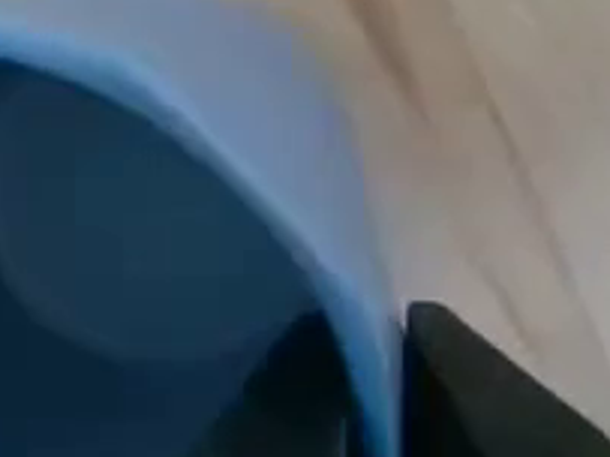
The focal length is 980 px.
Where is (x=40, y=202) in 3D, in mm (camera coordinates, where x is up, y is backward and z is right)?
(4, -166, -45)

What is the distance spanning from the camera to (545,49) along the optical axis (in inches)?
6.41

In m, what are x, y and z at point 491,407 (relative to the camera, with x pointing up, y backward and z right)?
(-0.014, -0.079, 0.015)

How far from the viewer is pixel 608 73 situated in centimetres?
16.2

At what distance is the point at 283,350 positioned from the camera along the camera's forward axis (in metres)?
0.09

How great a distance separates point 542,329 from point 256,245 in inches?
2.12

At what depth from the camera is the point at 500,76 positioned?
16.6cm

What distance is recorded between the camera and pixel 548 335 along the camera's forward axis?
177 mm

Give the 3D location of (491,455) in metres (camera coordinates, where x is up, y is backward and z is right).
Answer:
(-0.016, -0.072, 0.013)

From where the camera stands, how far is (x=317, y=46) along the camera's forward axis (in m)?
0.17

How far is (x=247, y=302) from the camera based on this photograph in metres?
0.17

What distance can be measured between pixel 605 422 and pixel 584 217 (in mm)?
39

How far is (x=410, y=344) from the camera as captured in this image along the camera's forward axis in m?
0.09

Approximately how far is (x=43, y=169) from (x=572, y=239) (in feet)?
0.30

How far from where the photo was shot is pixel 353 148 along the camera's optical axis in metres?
0.17
